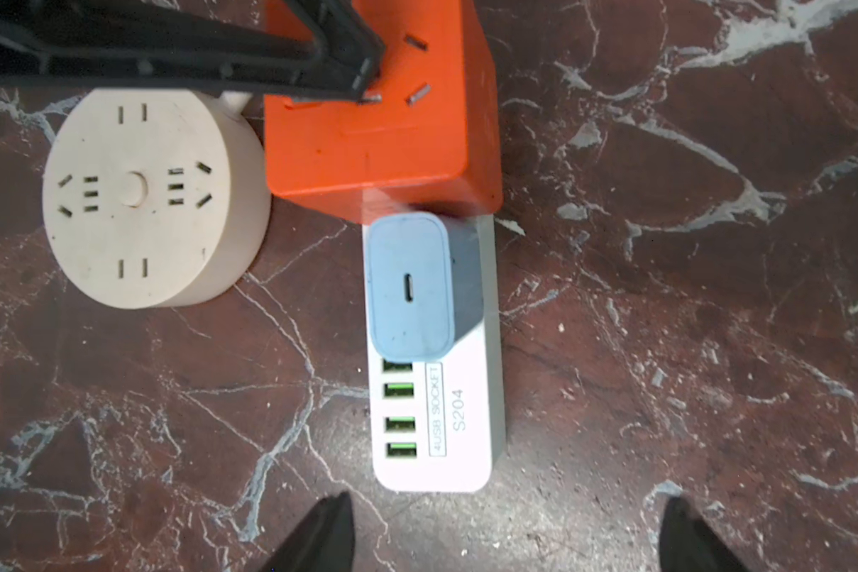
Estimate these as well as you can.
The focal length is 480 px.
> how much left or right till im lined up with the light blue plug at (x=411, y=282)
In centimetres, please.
Left by 2.8 centimeters.
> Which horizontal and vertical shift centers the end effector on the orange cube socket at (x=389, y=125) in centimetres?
Left by 3.1 centimeters and up by 5.8 centimeters.
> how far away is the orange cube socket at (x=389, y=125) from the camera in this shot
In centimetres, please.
13.0 centimeters.
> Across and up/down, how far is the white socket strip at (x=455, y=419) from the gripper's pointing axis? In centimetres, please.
Left by 1.8 centimeters and down by 5.1 centimeters.
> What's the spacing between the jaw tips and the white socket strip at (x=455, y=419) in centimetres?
9.4 centimeters.
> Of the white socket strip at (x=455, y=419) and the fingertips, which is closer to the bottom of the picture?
The fingertips.
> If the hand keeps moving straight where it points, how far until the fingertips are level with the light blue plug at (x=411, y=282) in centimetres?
6.6 centimeters.
